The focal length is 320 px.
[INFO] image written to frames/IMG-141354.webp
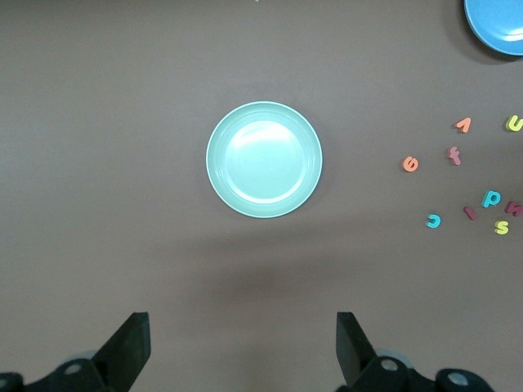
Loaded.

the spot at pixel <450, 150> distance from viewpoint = 21.8in
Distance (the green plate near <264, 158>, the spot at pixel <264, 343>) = 13.8in
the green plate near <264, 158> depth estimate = 21.9in
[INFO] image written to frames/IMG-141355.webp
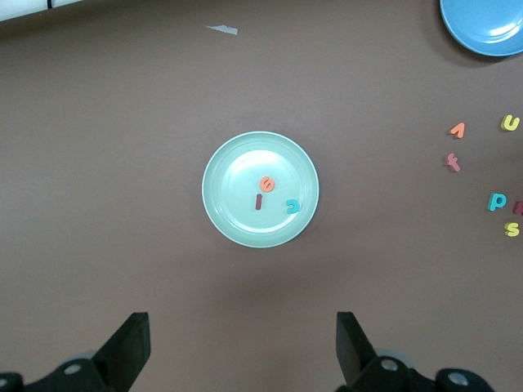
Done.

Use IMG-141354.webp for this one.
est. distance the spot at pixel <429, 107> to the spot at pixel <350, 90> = 5.6in
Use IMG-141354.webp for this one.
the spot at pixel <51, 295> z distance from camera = 23.3in
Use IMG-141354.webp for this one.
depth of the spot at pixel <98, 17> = 20.9in
